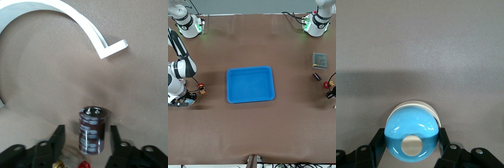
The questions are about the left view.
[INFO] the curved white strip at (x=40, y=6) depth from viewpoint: 13.7 centimetres.
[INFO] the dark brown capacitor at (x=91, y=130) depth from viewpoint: 14.0 centimetres.
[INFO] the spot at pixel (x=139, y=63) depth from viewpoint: 13.8 centimetres.
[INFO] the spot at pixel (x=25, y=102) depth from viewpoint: 18.2 centimetres.
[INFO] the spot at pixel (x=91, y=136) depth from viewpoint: 14.1 centimetres.
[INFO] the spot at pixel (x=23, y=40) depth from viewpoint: 16.2 centimetres.
